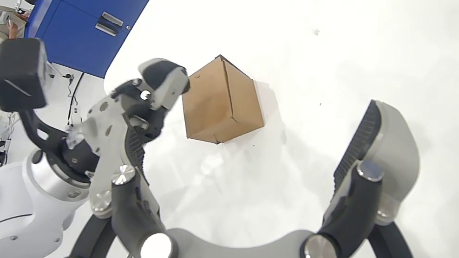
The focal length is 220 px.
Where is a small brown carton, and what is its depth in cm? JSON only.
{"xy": [220, 104], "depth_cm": 28.6}
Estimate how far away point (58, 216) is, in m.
0.21
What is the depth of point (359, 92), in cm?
26.4
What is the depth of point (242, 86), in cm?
31.5
